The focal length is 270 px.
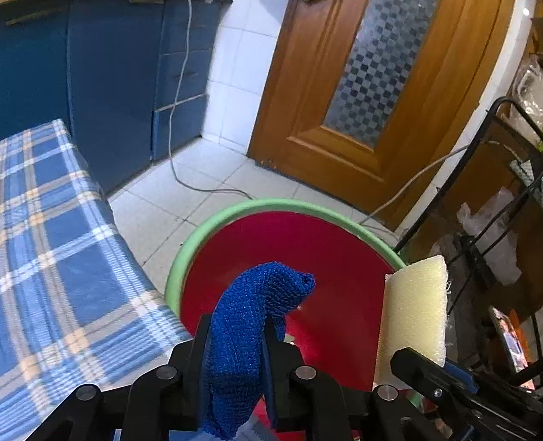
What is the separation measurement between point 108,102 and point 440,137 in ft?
4.144

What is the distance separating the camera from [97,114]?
2.127 ft

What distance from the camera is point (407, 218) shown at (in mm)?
1235

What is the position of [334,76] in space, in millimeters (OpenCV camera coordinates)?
(269, -587, 950)

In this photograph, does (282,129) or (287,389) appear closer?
(287,389)

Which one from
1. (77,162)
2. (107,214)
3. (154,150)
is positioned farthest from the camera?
(154,150)

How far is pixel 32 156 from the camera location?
0.200 metres

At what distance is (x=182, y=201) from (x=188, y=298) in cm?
86.2

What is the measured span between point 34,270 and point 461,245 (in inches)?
22.99

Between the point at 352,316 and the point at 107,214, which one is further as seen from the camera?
the point at 352,316

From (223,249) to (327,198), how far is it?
43.34 inches

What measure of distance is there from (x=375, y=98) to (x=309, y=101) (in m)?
0.282

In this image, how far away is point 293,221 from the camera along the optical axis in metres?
0.286

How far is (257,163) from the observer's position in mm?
1339

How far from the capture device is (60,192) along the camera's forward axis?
17.7 centimetres

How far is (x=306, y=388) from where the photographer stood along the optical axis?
6.7cm

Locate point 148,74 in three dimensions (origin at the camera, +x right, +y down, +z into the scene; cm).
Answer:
(-41.1, -53.5, 76.9)

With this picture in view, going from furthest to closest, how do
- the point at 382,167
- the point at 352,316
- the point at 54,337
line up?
the point at 382,167
the point at 352,316
the point at 54,337

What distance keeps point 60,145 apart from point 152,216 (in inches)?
28.40

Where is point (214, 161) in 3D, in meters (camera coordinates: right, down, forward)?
(-0.271, -0.295, 1.262)

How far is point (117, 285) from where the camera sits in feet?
0.459

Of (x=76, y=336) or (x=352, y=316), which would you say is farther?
(x=352, y=316)

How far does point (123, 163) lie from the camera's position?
88.5 cm
